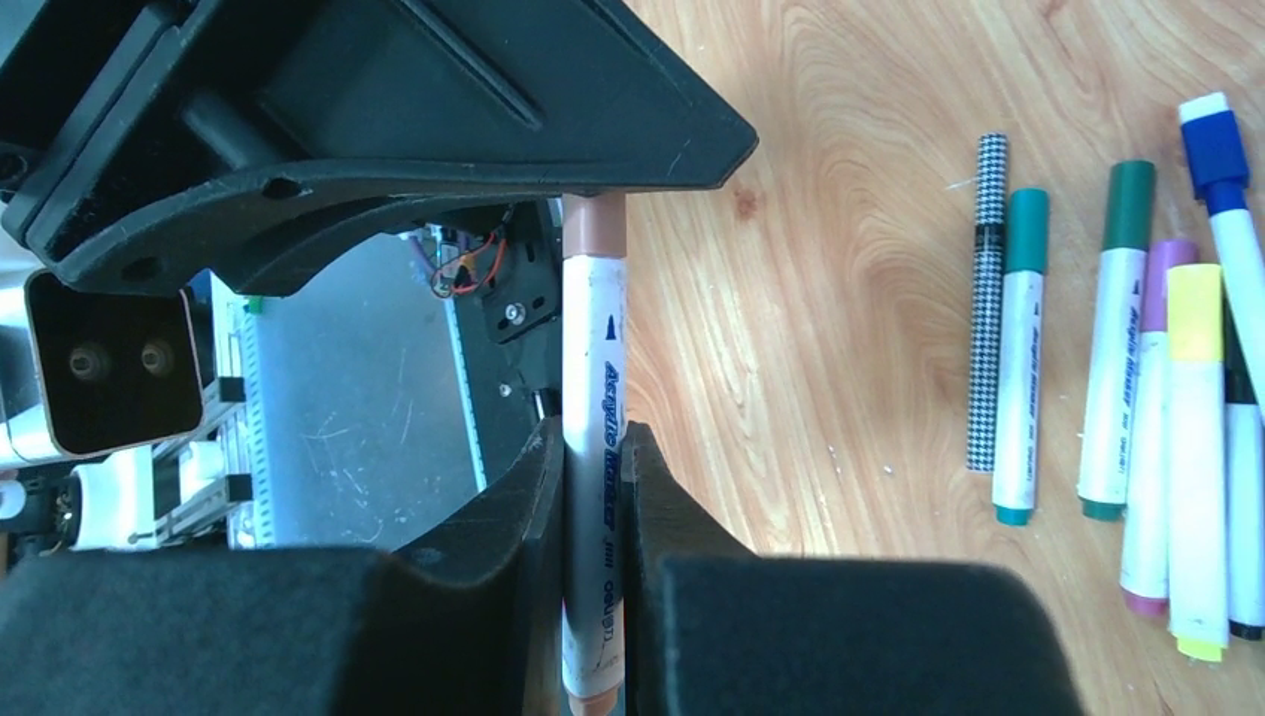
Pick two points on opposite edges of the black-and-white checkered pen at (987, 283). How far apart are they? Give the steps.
Physical size ~ 12.9 cm
Opposite edges: (981, 472), (993, 133)
Apparent size = sqrt((993 - 981)**2 + (472 - 133)**2) = 339 px
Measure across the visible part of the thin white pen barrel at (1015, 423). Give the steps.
Physical size ~ 8.6 cm
Opposite edges: (1013, 507), (1021, 272)
Apparent size = sqrt((1021 - 1013)**2 + (507 - 272)**2) = 235 px
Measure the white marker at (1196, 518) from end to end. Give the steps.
Physical size ~ 12.2 cm
Opposite edges: (1193, 264), (1199, 658)
Apparent size = sqrt((1199 - 1193)**2 + (658 - 264)**2) = 394 px
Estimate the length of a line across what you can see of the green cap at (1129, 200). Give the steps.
Physical size ~ 3.0 cm
Opposite edges: (1125, 248), (1134, 161)
Apparent size = sqrt((1134 - 1125)**2 + (248 - 161)**2) = 87 px
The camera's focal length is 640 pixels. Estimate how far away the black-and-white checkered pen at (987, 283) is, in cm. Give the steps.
Distance = focal length * physical size / apparent size = 640 * 12.9 / 339 = 24.4 cm
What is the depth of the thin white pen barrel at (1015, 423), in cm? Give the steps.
Distance = focal length * physical size / apparent size = 640 * 8.6 / 235 = 23.4 cm
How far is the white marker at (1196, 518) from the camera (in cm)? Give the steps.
Distance = focal length * physical size / apparent size = 640 * 12.2 / 394 = 19.8 cm
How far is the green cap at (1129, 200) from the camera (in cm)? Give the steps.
Distance = focal length * physical size / apparent size = 640 * 3.0 / 87 = 22.1 cm
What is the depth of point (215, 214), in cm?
11.2
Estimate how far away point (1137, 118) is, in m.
0.222
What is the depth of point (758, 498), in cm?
30.7
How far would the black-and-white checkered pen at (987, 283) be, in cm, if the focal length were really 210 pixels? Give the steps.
Distance = focal length * physical size / apparent size = 210 * 12.9 / 339 = 8.0 cm
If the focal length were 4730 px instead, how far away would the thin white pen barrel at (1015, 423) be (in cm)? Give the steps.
Distance = focal length * physical size / apparent size = 4730 * 8.6 / 235 = 173.1 cm
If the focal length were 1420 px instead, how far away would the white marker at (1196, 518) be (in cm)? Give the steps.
Distance = focal length * physical size / apparent size = 1420 * 12.2 / 394 = 44.0 cm
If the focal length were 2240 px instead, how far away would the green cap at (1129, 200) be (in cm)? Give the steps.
Distance = focal length * physical size / apparent size = 2240 * 3.0 / 87 = 77.2 cm
